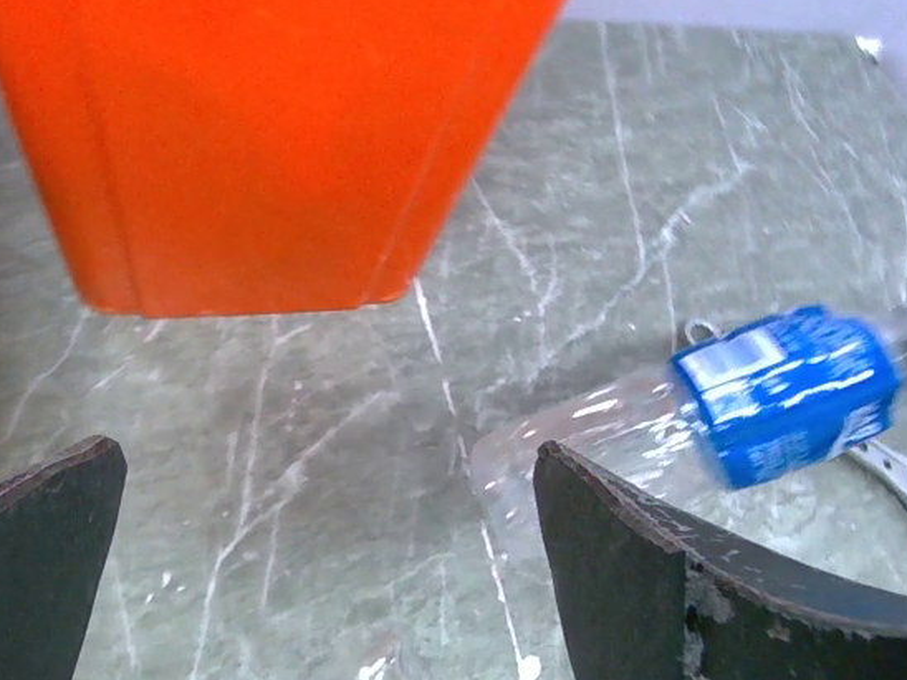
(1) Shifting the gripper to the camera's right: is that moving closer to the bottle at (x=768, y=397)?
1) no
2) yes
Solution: 2
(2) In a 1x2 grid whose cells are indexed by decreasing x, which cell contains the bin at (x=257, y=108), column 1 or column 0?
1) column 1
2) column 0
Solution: 1
